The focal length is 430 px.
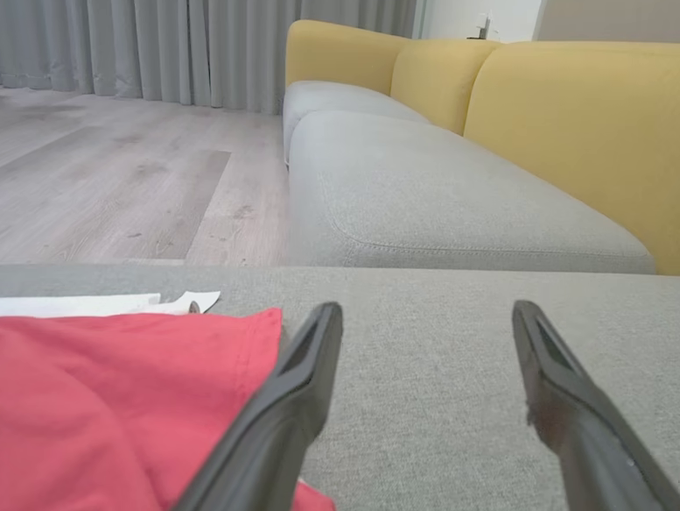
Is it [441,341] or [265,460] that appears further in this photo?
[441,341]

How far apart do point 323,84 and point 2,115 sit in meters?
1.56

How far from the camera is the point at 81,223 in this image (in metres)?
1.32

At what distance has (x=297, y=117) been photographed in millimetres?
1614

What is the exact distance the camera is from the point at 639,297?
357mm

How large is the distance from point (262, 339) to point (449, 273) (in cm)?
21.3

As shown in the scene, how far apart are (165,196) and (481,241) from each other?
127.8 centimetres

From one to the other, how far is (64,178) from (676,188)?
5.907 ft

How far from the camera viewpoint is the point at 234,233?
1345 millimetres

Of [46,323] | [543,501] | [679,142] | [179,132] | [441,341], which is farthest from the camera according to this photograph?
[179,132]

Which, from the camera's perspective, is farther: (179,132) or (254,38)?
(254,38)

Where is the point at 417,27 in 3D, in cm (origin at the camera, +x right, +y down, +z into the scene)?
(56.9, -165.6, 314.2)

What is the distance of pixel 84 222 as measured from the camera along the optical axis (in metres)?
1.33

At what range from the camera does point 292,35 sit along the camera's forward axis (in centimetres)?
256.2

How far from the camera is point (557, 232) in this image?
602 millimetres

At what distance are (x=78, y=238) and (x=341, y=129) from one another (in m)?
0.73

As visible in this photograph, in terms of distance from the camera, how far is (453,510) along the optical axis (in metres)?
0.16

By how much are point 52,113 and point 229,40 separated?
1.25m

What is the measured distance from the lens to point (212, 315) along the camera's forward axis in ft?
0.83

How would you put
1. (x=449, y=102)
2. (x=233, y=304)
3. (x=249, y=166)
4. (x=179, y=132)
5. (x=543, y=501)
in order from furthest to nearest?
1. (x=179, y=132)
2. (x=249, y=166)
3. (x=449, y=102)
4. (x=233, y=304)
5. (x=543, y=501)

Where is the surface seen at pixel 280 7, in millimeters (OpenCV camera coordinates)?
(-395, -1718, 3181)

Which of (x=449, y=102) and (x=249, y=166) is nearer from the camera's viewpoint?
(x=449, y=102)

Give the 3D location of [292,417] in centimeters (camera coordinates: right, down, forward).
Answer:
(-0.8, 2.8, 7.5)
